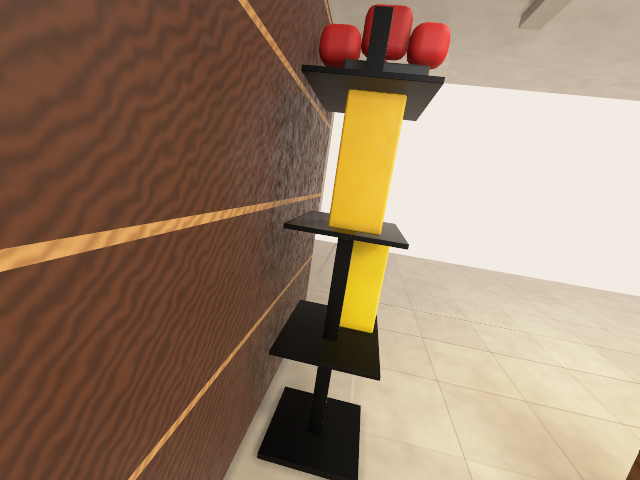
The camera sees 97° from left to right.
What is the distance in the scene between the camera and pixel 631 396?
2187 millimetres

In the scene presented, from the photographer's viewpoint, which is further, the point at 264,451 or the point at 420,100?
the point at 264,451

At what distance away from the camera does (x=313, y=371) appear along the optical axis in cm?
195.2

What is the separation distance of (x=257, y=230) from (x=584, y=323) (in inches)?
175.23

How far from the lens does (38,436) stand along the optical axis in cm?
39.6

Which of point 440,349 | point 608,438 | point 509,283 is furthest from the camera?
point 509,283

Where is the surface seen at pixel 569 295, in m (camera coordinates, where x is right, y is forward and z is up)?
(4.119, 4.646, -0.916)

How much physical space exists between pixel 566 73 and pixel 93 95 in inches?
268.25

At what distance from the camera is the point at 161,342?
0.631m

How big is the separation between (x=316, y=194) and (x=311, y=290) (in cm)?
147.0

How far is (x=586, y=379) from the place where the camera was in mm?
2328

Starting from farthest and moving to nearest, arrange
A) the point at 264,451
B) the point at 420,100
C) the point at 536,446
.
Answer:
the point at 536,446, the point at 264,451, the point at 420,100

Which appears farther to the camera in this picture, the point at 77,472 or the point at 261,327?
the point at 261,327

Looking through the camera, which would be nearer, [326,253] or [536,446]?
[536,446]

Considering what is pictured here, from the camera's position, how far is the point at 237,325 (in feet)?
3.478

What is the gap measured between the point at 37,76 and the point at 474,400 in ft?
8.004

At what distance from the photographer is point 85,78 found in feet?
1.232

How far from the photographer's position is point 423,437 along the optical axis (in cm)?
155.3

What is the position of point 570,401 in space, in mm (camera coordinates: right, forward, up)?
(1804, 2027, -1163)

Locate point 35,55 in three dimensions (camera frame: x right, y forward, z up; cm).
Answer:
(-32.2, 31.9, 20.9)

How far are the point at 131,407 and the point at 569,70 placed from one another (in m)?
6.862

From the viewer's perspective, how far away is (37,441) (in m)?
0.396

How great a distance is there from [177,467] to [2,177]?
86.8 cm
